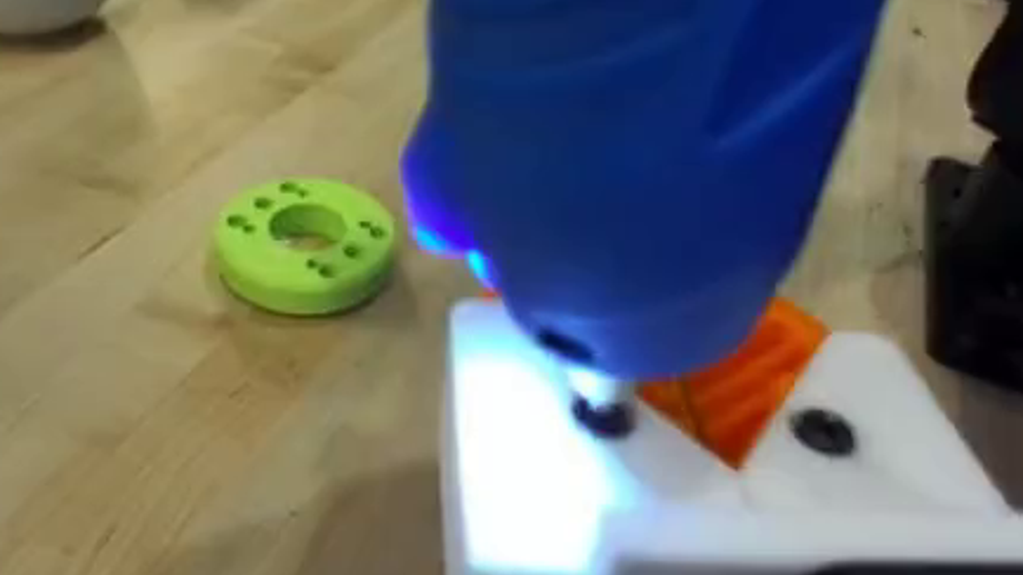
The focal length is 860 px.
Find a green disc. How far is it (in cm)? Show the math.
Position in the image: (305, 232)
Endpoints: (215, 247), (394, 247)
Apparent span = 394 - 215 = 179 px
True span: about 8.5 cm
Distance from the camera = focal length * true span / apparent span = 860 * 8.5 / 179 = 40.8 cm
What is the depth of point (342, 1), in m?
0.697
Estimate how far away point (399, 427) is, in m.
0.352
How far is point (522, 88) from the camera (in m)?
0.096
